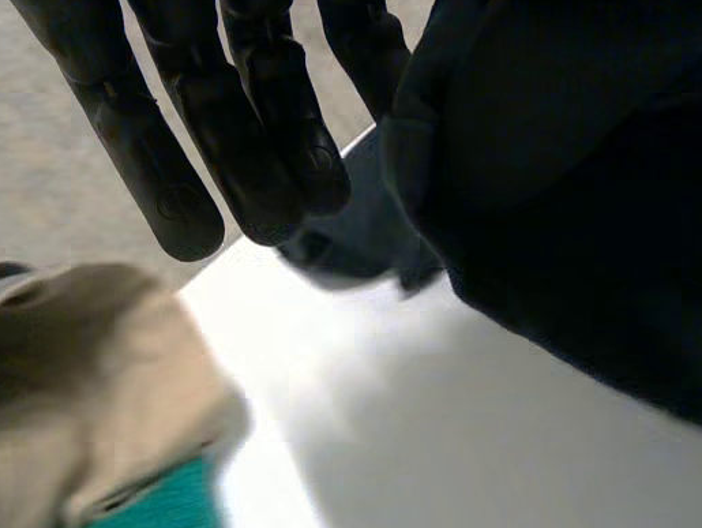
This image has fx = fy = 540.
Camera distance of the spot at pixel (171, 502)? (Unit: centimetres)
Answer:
17.6
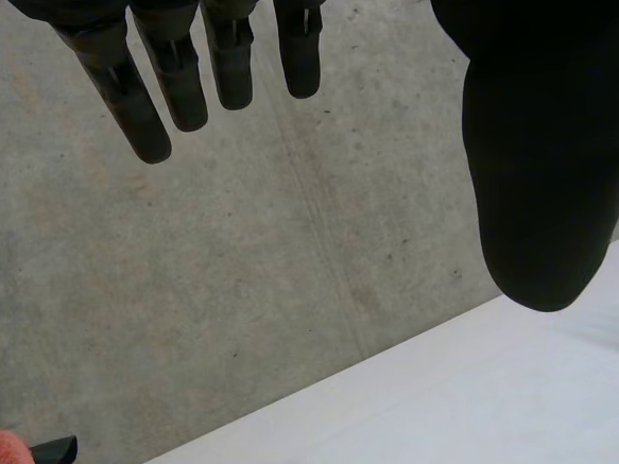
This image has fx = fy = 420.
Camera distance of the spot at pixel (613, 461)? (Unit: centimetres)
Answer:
34.5
